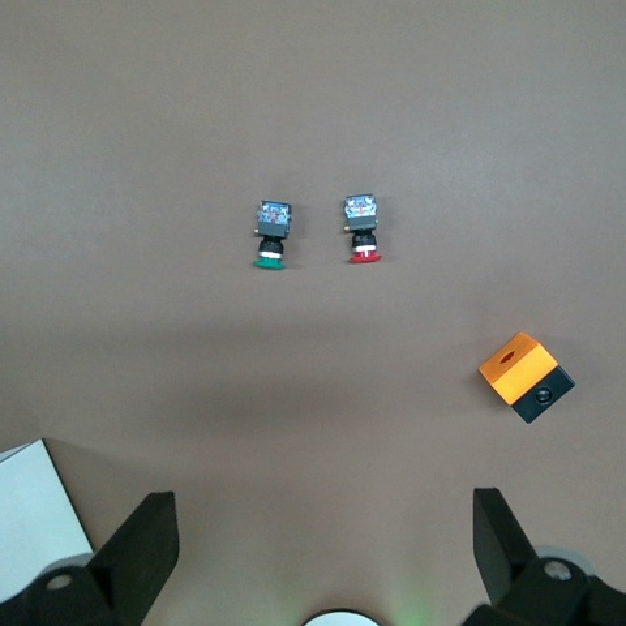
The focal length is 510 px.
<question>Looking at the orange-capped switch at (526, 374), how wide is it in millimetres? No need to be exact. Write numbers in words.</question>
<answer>eighty-seven millimetres</answer>
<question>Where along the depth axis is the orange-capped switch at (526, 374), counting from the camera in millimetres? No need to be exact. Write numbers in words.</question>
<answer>five hundred sixty-nine millimetres</answer>
